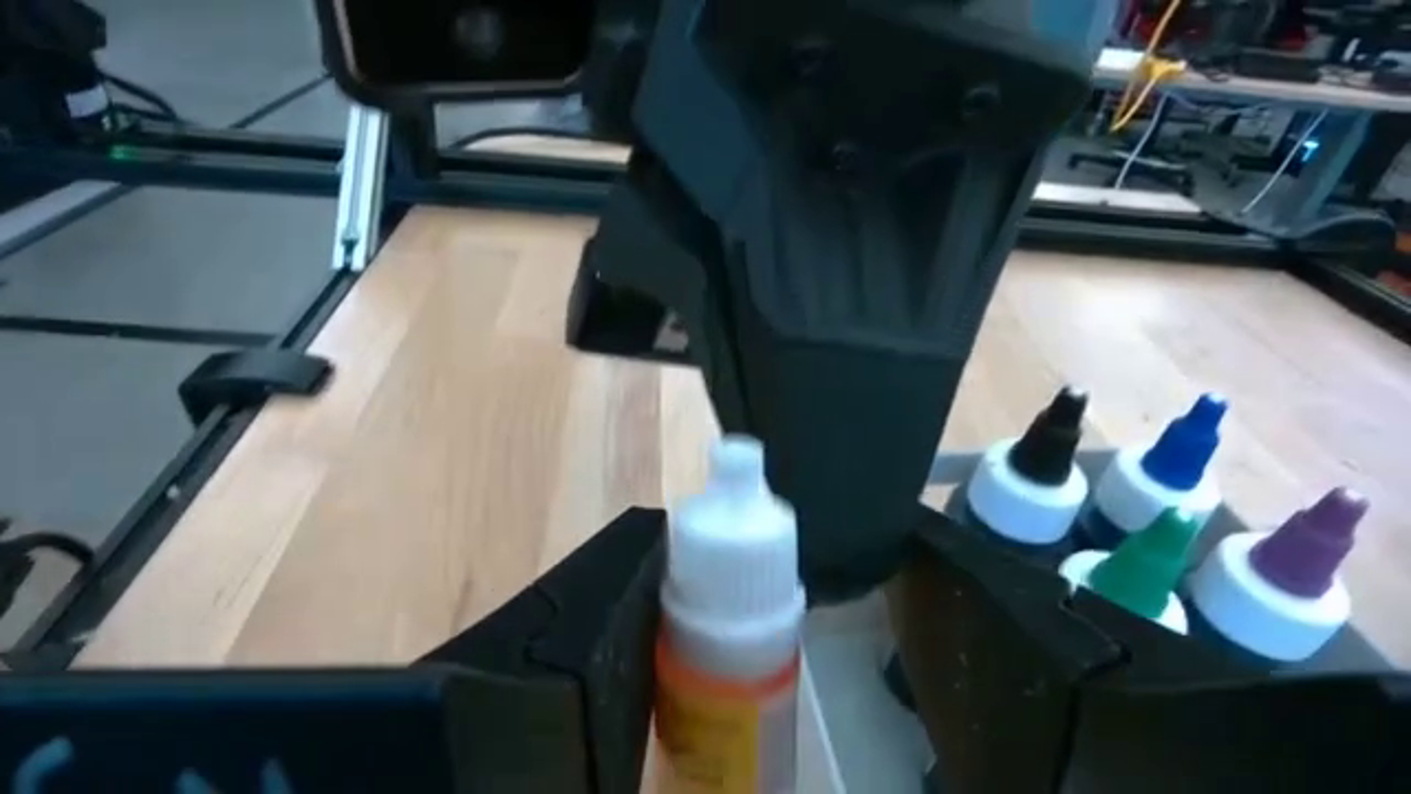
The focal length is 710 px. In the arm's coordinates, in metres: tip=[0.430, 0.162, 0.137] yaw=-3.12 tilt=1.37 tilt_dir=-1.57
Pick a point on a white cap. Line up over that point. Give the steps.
White cap: at (728, 596)
Spot straight below the gripper: (779, 520)
Offset right in the image ≈ -0.010 m
Offset up in the image ≈ -0.026 m
Image right, in the arm's axes = (cos(yaw), sin(yaw)) = (cos(-3.12), sin(-3.12)) = (-1.000, -0.022)
Image up, in the arm's axes = (-sin(yaw), cos(yaw)) = (0.022, -1.000)
Move = offset right × image right + offset up × image up = -0.010 × (-1.000, -0.022) + (-0.026) × (0.022, -1.000) = (0.009, 0.026) m
Target = tip + move = (0.430, 0.162) + (0.009, 0.026) = (0.439, 0.188) m
Length of the move = √(0.009² + 0.026²) = 0.028 m
Lined up before the move (within 0.02 m)? 0.028 ≥ 0.02, so no
